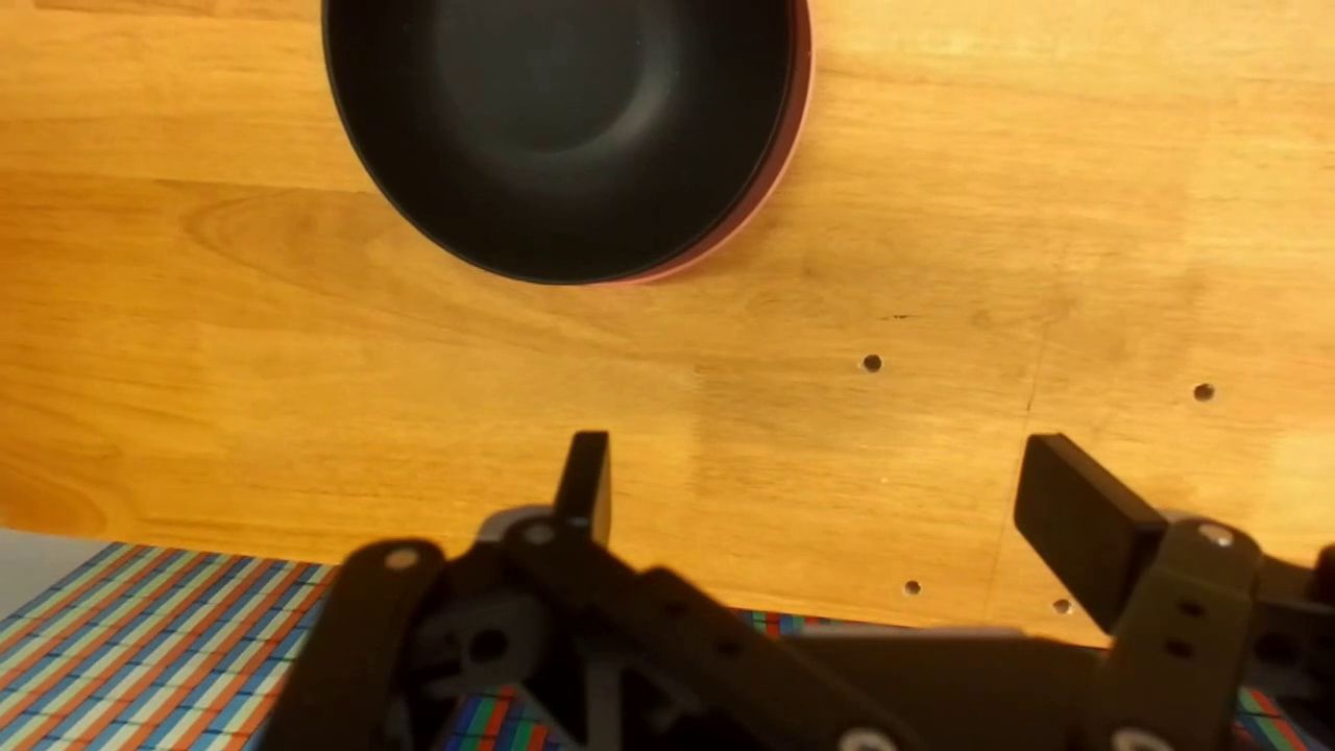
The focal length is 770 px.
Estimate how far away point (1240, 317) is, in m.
0.361
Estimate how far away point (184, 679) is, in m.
0.682
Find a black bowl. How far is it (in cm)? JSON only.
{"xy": [553, 126], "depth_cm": 35.4}
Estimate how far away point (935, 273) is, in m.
0.370
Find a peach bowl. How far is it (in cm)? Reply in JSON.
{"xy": [800, 94], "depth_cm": 30.4}
